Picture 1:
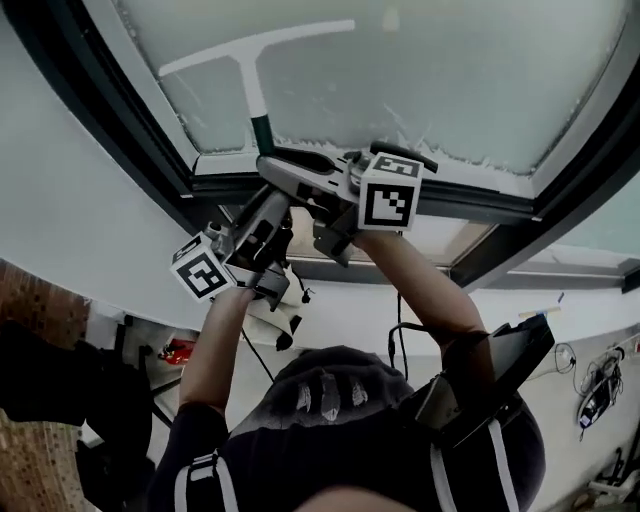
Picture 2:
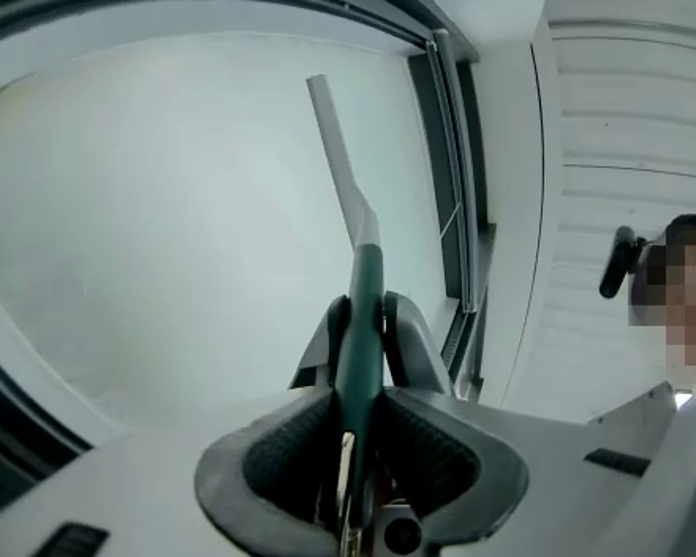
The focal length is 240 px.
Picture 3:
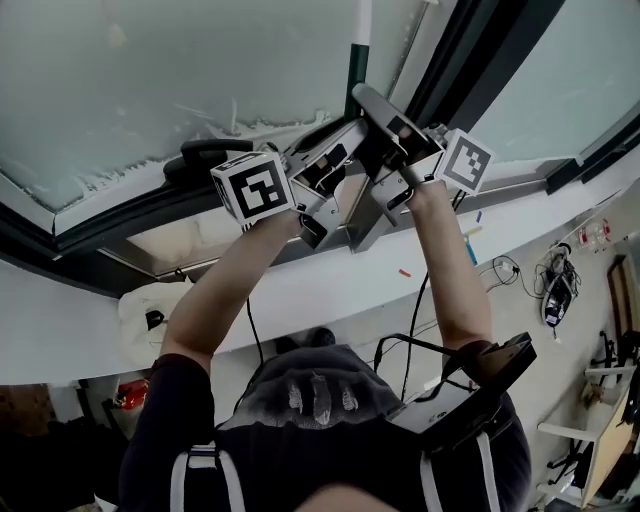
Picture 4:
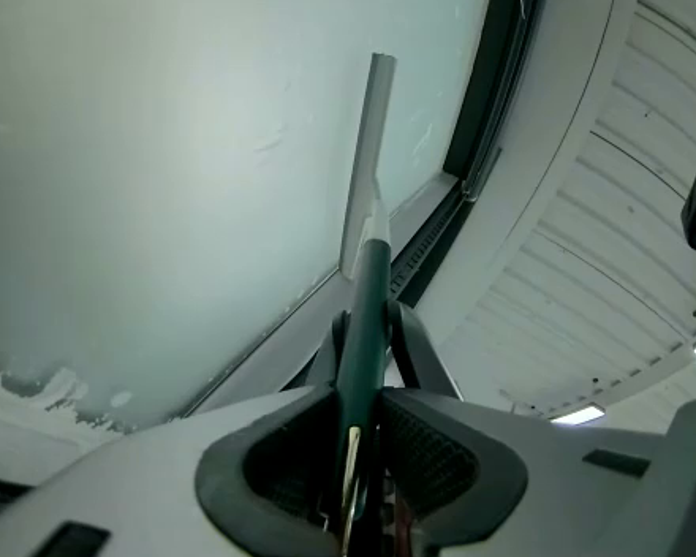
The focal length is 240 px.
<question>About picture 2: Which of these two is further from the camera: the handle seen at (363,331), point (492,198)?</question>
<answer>Point (492,198)</answer>
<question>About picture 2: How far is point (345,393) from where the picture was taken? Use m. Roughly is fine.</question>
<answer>0.10 m</answer>
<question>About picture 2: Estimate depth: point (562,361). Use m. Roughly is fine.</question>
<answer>1.66 m</answer>
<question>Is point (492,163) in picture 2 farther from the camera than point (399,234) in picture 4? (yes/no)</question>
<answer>Yes</answer>
